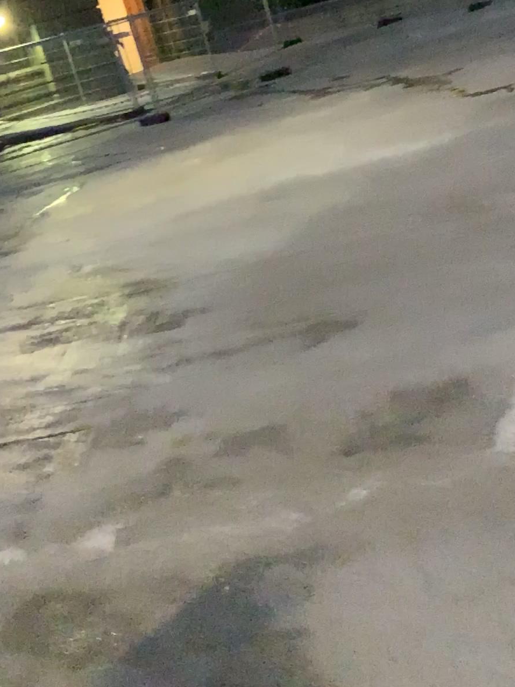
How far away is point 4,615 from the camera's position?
2.91 m

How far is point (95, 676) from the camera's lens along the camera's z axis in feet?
8.24

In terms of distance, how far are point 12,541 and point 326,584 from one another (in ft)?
4.21

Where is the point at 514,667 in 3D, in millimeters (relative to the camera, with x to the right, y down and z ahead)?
(574, 720, 2109)

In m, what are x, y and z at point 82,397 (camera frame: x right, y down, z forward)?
(-0.83, 0.25, 4.50)

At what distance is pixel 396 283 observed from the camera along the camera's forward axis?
4797mm

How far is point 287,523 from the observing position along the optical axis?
294cm

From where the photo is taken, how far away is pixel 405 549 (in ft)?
8.66

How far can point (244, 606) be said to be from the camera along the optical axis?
2612mm

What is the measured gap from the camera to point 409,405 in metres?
3.48

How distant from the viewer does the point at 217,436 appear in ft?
12.1

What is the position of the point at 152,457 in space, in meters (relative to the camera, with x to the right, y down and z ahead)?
(-0.41, 0.44, 3.66)

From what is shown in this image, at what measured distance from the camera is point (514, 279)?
4.39 meters
